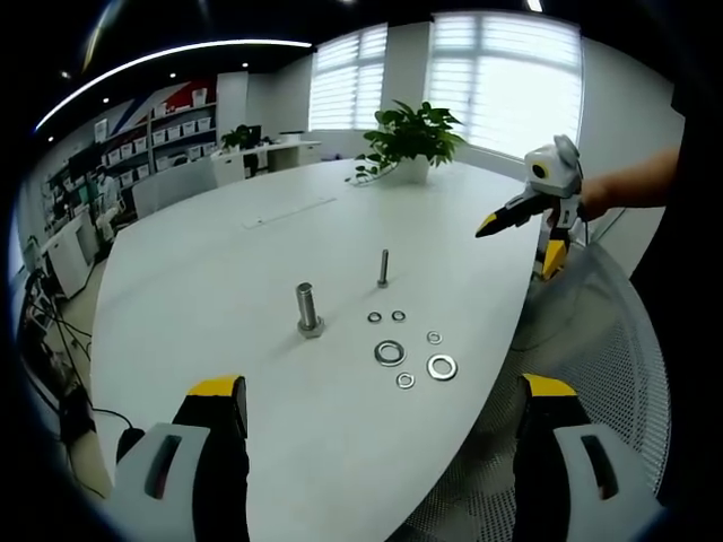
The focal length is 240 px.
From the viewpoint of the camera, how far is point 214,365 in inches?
8.77

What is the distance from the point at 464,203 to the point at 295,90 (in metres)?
4.786

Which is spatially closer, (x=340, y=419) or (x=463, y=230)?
(x=340, y=419)

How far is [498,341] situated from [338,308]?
0.227 metres

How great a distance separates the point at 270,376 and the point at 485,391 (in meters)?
0.238

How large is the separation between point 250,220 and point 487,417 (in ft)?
2.094

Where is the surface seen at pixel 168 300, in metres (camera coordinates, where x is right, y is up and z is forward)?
(-0.344, -0.041, 0.294)

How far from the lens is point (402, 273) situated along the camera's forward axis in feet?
1.318

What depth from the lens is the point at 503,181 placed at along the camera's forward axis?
55.16 inches

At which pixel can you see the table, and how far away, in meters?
[205,282], 0.343 meters

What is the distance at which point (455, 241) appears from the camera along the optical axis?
527 mm

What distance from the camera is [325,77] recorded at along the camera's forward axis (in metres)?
3.222

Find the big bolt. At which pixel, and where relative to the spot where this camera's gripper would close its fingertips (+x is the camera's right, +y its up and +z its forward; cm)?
(306,311), offset (-7.7, 2.0, 14.2)

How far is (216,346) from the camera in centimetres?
24.6

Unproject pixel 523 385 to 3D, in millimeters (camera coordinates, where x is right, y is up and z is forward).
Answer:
(70, -50, 86)

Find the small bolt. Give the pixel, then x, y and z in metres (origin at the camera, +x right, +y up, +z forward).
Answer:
(383, 273), at (0.016, 0.004, 0.358)

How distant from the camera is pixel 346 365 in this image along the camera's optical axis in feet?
0.822

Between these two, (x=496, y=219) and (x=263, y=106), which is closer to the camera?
(x=496, y=219)

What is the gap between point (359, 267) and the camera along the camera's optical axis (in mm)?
411

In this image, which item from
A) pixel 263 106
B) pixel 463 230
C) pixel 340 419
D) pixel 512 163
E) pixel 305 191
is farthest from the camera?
pixel 263 106
